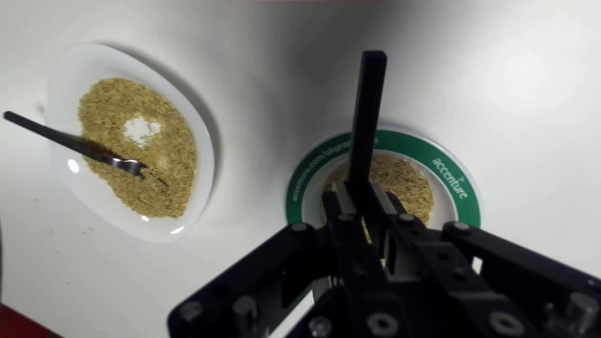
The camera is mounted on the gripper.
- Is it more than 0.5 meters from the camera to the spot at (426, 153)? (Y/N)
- N
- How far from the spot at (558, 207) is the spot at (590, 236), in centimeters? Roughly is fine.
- 4 centimeters
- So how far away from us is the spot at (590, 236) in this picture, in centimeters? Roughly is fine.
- 27 centimeters
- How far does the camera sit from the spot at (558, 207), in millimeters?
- 273 millimeters
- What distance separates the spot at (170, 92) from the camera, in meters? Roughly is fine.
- 0.31 meters
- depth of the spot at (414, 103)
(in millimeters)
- 279 millimeters
